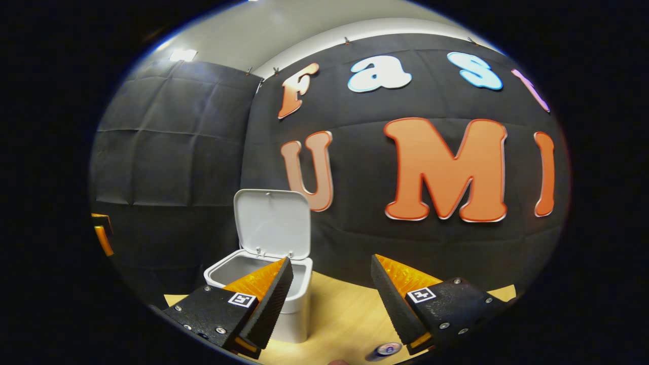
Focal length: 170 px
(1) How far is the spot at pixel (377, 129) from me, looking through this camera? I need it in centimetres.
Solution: approx. 42.4cm
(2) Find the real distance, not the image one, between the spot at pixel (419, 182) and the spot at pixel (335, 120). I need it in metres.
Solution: approx. 0.346m
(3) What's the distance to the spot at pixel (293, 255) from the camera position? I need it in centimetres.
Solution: approx. 35.3cm
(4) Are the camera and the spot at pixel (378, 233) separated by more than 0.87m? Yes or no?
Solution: no
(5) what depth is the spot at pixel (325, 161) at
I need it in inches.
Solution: approx. 19.8in
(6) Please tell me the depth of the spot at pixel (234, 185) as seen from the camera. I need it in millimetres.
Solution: approx. 797mm
